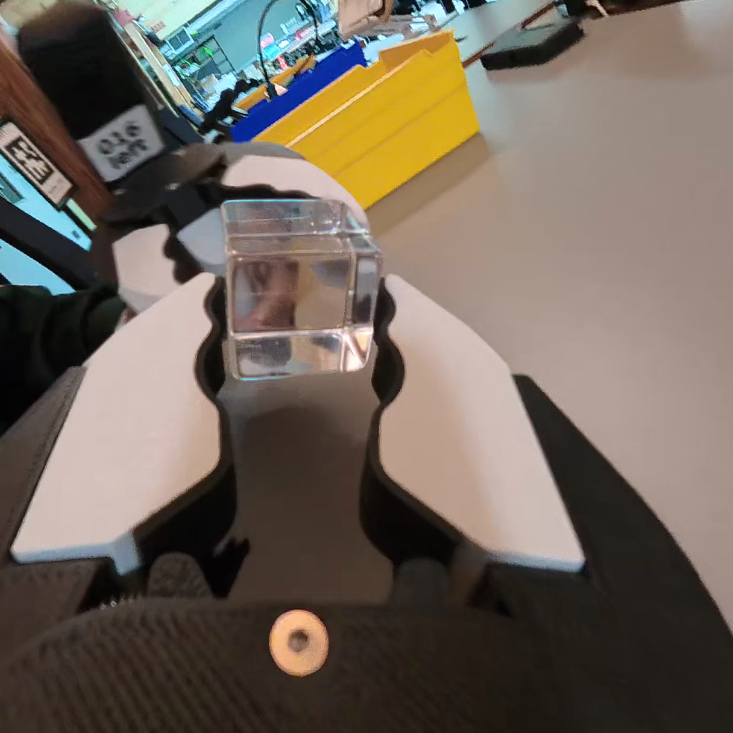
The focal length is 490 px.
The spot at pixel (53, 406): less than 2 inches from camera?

no

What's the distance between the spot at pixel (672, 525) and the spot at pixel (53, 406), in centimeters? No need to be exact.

I get 18 centimeters.

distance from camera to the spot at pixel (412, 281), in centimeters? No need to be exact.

Depth: 36 centimeters.

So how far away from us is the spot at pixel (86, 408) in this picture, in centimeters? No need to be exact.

8 centimeters, roughly.

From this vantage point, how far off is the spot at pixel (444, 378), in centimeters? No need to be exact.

That's 10 centimeters.

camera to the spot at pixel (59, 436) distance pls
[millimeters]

The depth is 73 millimeters.

